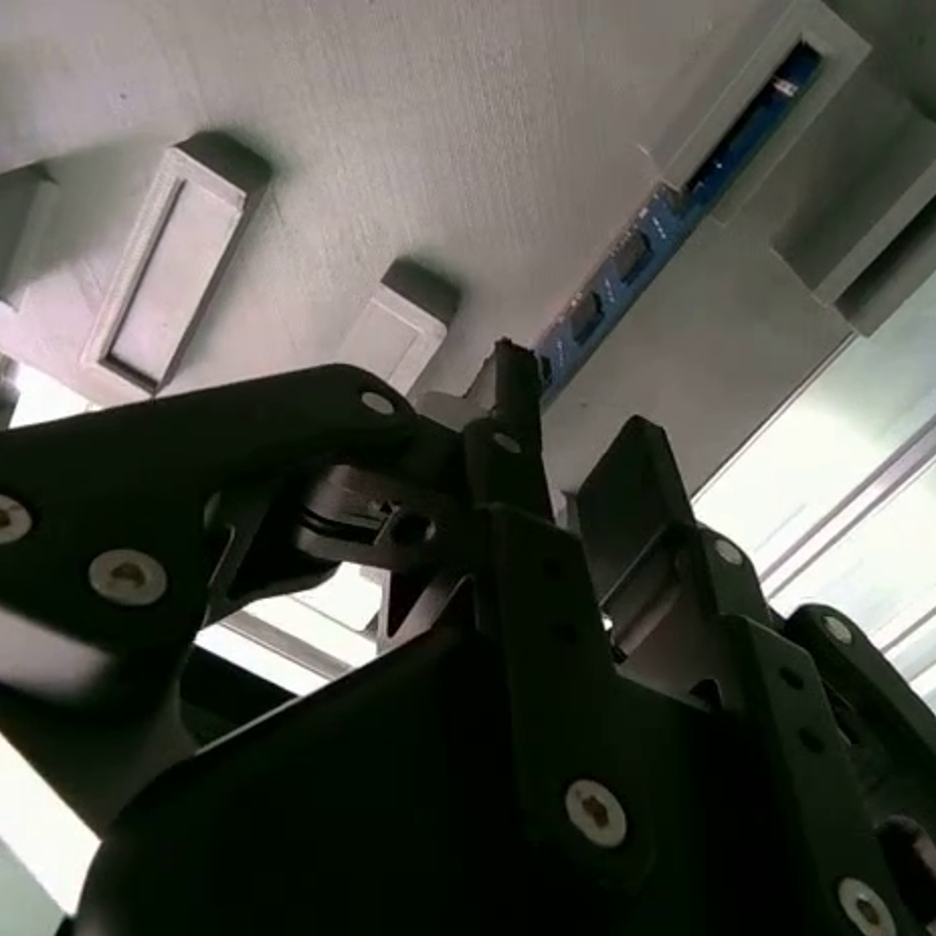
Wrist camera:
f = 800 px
Looking through the camera, the grey moulded fixture seen at (209,182) is about 156 millimeters away.
The estimated length of the grey moulded fixture seen at (209,182) is 58 millimeters.
